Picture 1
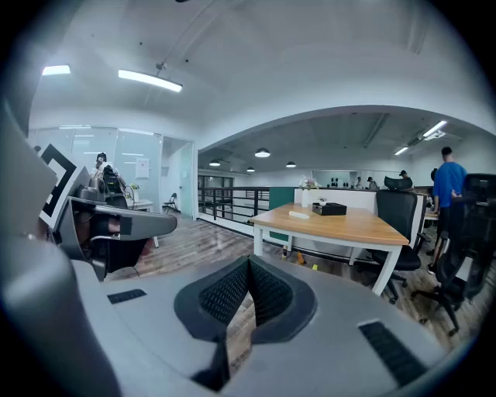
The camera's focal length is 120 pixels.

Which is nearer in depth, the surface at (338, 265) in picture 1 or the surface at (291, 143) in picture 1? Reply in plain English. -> The surface at (338, 265) in picture 1 is closest.
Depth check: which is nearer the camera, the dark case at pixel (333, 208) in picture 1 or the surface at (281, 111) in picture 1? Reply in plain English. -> The dark case at pixel (333, 208) in picture 1, by the look of it.
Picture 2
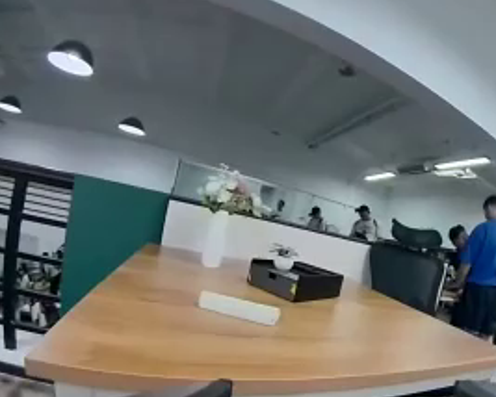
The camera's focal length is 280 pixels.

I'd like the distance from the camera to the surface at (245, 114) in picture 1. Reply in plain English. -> Around 2.14 m.
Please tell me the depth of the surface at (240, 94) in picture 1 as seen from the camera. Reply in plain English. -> It's about 2.16 m away.
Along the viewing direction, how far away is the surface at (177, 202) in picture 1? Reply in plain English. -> Around 4.11 m.
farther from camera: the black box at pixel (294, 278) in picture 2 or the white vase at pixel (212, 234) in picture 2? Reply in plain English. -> The white vase is deeper.
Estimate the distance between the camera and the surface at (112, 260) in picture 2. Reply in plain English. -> That's 1.28 m.
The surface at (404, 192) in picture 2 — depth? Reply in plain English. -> It's about 5.77 m away.
